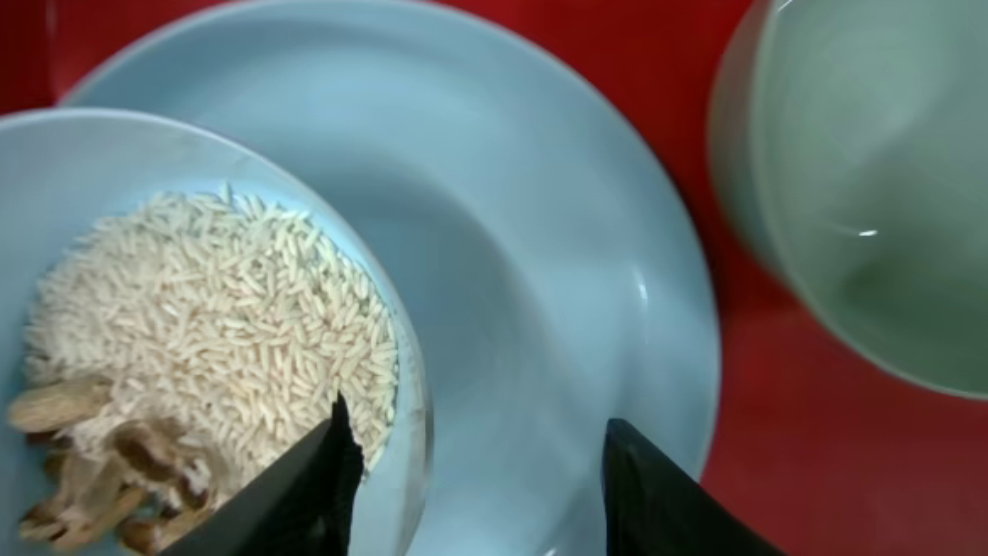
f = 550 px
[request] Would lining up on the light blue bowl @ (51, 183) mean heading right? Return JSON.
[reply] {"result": false}
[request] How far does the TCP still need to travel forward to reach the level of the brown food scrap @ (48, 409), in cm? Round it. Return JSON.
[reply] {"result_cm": 3}
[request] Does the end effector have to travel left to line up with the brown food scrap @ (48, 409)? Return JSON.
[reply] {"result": true}
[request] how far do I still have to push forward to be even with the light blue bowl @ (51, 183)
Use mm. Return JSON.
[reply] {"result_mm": 43}
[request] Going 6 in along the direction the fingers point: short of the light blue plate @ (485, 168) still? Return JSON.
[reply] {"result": false}
